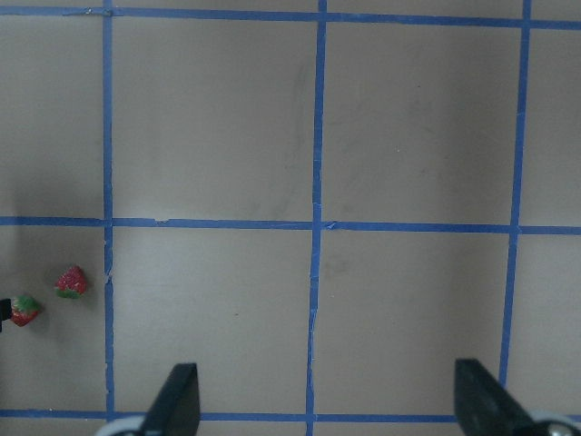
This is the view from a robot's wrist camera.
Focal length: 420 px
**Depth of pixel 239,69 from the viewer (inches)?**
19.0 in

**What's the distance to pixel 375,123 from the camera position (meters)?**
0.490 m

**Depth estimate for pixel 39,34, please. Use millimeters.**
473 mm

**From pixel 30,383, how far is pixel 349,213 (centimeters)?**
43.2 cm

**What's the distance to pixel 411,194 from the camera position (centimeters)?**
49.8 cm

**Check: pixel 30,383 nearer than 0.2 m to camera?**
No

